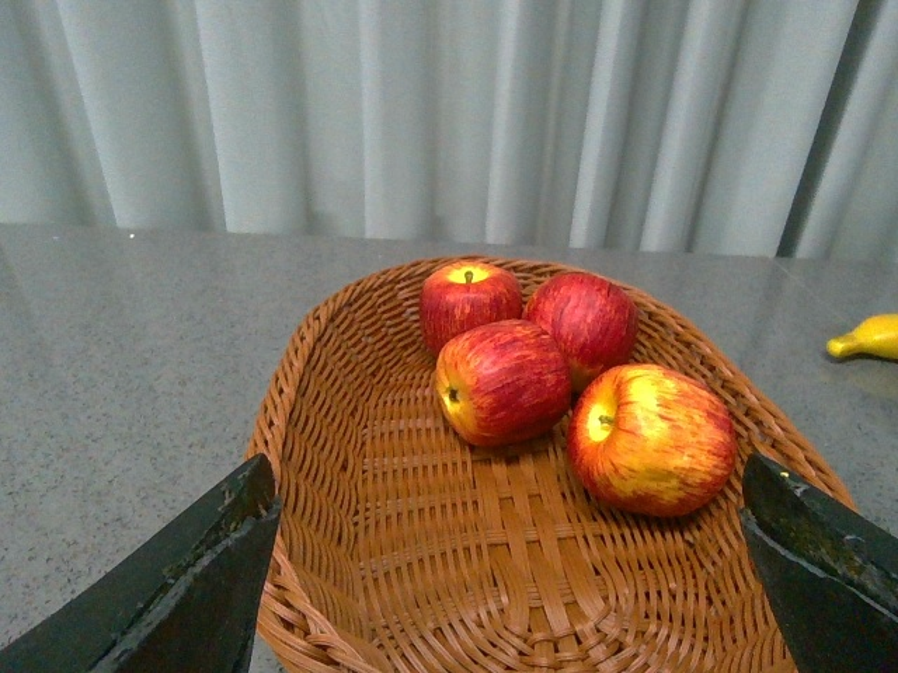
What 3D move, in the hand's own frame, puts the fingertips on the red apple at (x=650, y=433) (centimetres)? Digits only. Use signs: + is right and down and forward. (+7.5, +8.3, +10.6)
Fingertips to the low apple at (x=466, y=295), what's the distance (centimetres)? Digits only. 24.1
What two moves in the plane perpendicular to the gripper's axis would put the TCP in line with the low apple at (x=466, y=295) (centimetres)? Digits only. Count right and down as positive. (+0.1, +7.6)
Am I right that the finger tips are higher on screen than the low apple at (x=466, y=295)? no
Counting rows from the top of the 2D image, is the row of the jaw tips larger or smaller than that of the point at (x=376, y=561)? smaller
